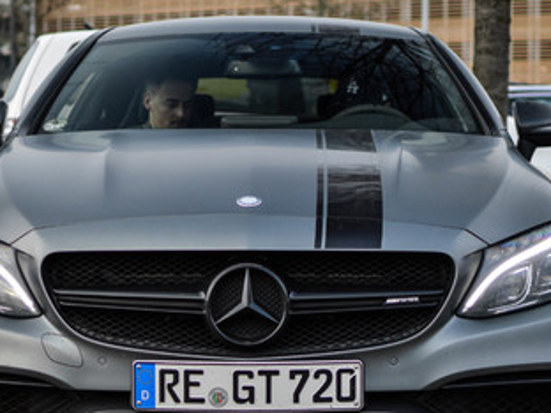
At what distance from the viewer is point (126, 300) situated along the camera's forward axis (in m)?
4.23

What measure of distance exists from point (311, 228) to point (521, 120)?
5.45 feet

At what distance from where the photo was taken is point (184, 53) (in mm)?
5868

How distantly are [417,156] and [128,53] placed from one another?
58.4 inches

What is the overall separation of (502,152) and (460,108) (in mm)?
585

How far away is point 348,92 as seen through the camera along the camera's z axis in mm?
5658

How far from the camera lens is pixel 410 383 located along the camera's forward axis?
416cm

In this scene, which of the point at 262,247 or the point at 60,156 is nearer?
the point at 262,247

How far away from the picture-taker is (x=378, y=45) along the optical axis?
19.8 feet

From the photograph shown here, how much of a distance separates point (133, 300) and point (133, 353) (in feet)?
0.50

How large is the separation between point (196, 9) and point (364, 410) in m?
76.2

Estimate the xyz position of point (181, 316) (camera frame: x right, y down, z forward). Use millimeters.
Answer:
(-251, 293, 4215)

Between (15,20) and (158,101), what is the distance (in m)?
60.0

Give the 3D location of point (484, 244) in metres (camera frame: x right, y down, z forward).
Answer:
(0.57, 0.10, 4.35)

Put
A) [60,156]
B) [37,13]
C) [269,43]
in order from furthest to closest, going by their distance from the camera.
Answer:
[37,13] → [269,43] → [60,156]

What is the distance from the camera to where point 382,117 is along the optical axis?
555 centimetres

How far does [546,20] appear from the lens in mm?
70246

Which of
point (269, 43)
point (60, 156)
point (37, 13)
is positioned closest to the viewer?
point (60, 156)

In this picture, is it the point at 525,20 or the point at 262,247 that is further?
the point at 525,20

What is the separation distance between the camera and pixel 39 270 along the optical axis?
427 centimetres

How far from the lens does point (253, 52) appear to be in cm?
584

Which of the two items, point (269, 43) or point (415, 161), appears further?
point (269, 43)

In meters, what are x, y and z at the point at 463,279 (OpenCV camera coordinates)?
(0.51, 0.20, 4.28)
